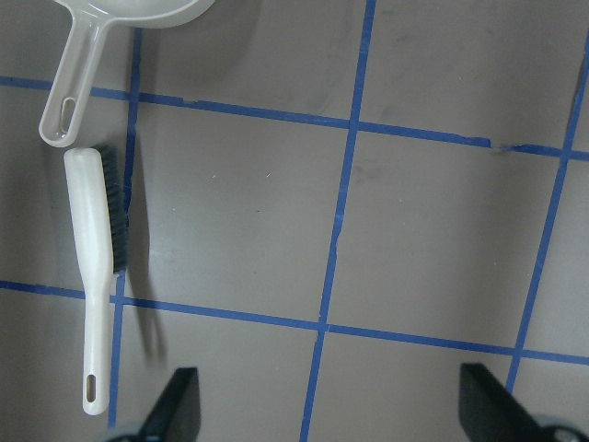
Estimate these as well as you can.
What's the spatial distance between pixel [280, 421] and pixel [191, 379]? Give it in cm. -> 44.8cm.
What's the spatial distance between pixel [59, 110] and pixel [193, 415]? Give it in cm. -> 41.7cm.
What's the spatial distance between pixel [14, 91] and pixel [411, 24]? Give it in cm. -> 44.5cm.
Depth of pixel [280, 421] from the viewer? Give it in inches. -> 21.2in.
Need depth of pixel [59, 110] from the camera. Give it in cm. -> 44.7cm.
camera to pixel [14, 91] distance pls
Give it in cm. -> 47.7cm.
